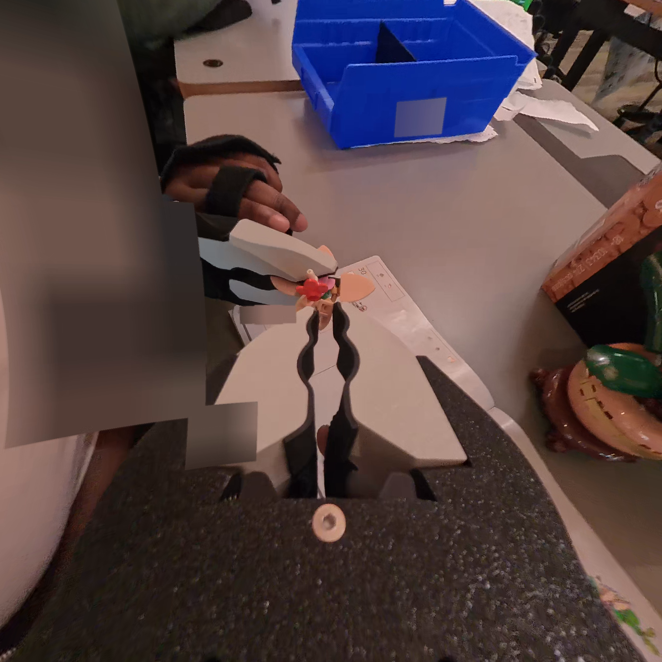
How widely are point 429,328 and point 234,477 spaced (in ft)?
0.837

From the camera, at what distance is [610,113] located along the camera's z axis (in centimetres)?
209.8

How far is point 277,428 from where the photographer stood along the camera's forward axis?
7.0 centimetres

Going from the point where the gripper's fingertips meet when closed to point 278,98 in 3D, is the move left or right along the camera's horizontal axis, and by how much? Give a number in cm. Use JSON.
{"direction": "left", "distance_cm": 8.9}

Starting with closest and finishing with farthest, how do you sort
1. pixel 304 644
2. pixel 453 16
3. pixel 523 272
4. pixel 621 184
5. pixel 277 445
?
pixel 304 644 → pixel 277 445 → pixel 523 272 → pixel 621 184 → pixel 453 16

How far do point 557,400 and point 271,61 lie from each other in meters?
0.697

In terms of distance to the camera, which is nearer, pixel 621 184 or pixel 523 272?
pixel 523 272

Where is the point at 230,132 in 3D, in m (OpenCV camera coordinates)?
(-0.152, -0.301, 0.421)

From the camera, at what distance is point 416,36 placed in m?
0.481

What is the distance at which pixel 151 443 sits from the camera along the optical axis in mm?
66

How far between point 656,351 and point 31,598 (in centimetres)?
43.7

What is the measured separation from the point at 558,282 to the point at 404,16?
0.505 meters

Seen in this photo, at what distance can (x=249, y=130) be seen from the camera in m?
0.428

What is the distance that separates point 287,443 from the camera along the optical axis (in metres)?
0.067

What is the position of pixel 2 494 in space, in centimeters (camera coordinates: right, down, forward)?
(-17.0, 8.5, 14.4)

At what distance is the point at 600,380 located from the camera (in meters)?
0.177

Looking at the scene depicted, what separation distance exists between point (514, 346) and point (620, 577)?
182 millimetres

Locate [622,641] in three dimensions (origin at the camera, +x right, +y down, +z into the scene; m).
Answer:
(0.043, 0.045, 0.041)

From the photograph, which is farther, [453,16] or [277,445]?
[453,16]

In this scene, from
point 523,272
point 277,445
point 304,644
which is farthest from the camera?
point 523,272

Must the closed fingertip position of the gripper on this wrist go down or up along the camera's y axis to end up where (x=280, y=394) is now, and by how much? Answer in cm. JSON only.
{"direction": "down", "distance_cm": 2.9}

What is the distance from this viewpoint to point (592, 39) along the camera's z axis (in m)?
1.556

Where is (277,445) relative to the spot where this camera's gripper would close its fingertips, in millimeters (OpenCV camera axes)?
(-11, 38, -77)

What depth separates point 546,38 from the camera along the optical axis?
192.2cm

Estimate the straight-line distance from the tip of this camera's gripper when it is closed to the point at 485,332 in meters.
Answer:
0.217

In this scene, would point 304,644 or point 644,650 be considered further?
point 644,650

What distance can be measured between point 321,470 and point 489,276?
0.279 meters
